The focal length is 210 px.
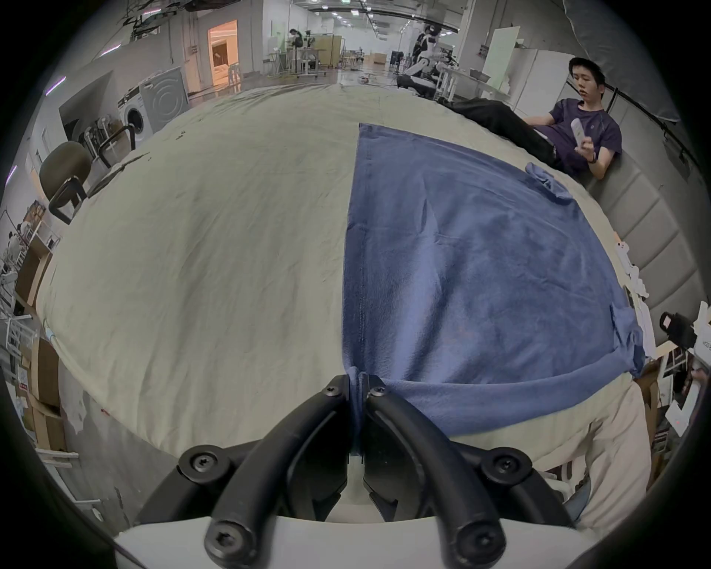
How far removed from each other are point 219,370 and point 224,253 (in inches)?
4.36

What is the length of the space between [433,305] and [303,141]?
0.32 m

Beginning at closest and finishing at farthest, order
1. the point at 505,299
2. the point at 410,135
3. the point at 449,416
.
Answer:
the point at 449,416 → the point at 505,299 → the point at 410,135

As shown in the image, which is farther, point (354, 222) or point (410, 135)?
point (410, 135)

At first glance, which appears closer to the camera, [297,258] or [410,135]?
[297,258]

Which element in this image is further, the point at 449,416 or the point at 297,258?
the point at 297,258

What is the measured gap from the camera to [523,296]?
0.19 m

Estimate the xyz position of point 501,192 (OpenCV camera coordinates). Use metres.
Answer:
(0.240, -0.153, 0.272)

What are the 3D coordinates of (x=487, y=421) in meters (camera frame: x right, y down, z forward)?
(0.113, 0.117, 0.134)

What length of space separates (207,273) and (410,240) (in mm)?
203

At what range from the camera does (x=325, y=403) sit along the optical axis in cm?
8.0

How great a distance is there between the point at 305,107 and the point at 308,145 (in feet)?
0.87

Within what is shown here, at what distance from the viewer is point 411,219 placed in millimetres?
219

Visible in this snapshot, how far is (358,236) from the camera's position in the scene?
0.664 ft

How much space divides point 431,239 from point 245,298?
0.19 meters

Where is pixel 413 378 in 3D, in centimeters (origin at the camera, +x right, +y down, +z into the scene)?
(4.4, 7.2, 14.9)

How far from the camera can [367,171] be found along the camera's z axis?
9.92 inches

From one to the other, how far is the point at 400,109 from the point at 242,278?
621 mm

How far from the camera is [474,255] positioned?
0.21 m

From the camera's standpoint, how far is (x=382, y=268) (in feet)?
0.62

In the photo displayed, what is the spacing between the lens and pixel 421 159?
11.31 inches

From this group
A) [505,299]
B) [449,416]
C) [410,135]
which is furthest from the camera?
[410,135]

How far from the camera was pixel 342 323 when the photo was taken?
16.4cm
